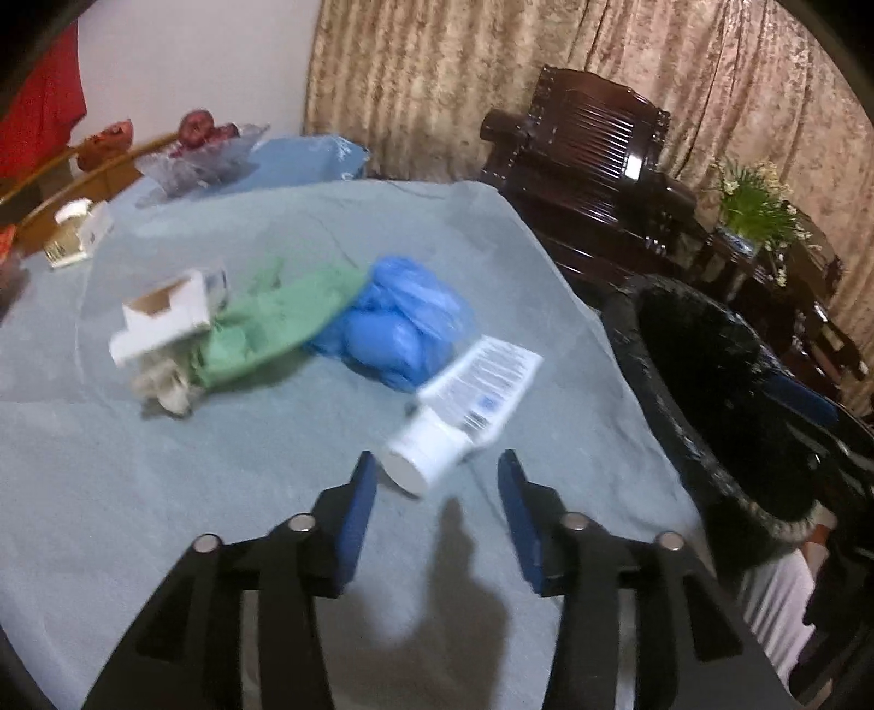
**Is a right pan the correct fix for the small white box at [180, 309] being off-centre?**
No.

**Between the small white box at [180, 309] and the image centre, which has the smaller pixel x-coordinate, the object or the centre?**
The object.

